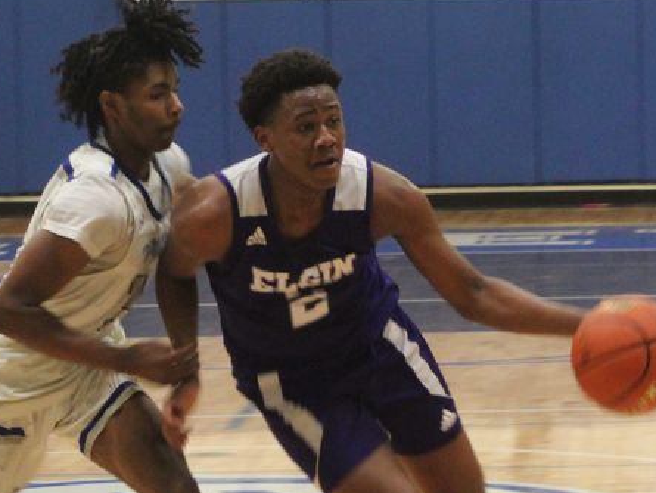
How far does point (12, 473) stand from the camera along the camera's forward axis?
926 centimetres

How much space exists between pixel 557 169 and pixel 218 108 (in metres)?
2.48

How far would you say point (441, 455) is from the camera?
9496mm

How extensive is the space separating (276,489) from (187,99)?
58.8 ft

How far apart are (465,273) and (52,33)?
23.2 meters

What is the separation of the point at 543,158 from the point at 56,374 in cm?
2265

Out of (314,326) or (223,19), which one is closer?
(314,326)

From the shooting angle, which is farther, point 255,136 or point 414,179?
point 414,179

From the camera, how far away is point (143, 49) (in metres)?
9.10

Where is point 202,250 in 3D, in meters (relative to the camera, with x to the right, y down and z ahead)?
(-0.26, 0.01, 9.10)

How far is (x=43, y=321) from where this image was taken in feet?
29.0

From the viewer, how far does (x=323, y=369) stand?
928 centimetres

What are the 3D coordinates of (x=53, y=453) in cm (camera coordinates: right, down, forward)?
(-97, 73, 1568)

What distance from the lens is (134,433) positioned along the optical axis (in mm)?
9155

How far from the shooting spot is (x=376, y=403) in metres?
9.36

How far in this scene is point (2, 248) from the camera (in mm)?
28537

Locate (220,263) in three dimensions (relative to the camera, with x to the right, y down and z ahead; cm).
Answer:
(-22, 4, 920)

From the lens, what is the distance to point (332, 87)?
9.12 metres

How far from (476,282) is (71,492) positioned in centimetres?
520

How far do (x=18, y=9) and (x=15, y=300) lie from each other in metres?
23.4
